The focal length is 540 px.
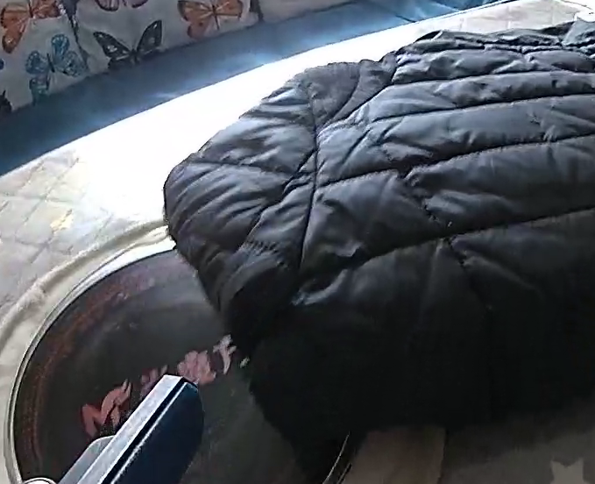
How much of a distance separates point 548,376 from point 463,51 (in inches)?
10.00

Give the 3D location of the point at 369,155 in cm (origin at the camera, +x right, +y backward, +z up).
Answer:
(3.9, -29.2, 4.8)

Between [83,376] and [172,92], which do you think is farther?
[172,92]

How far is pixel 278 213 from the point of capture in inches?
10.94

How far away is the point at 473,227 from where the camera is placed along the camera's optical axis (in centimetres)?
24.2

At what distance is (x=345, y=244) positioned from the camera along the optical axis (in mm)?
253

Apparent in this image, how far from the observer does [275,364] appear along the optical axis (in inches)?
9.75

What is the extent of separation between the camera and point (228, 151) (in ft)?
1.100

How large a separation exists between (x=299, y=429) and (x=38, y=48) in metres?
1.818

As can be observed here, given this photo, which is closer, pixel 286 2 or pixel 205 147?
pixel 205 147

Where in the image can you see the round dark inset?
(213,453)

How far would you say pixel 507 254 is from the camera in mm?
230

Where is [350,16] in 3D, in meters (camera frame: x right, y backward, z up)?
(0.158, -1.709, 0.770)

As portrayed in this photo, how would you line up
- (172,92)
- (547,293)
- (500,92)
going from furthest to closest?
(172,92), (500,92), (547,293)

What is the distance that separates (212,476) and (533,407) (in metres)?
0.179

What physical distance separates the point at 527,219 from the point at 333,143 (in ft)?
0.404

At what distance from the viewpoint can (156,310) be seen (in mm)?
383

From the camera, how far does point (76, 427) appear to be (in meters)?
0.322
